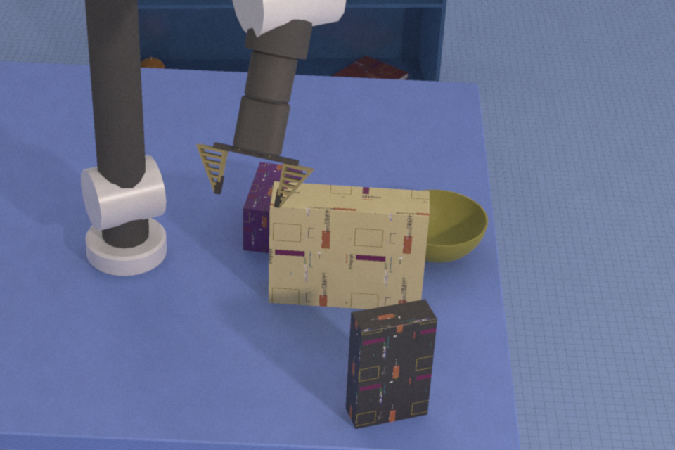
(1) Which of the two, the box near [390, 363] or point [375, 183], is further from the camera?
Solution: point [375, 183]
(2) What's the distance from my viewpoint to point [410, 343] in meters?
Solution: 1.73 m
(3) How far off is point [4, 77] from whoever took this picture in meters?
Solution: 2.47 m
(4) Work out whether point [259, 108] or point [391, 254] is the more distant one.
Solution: point [391, 254]
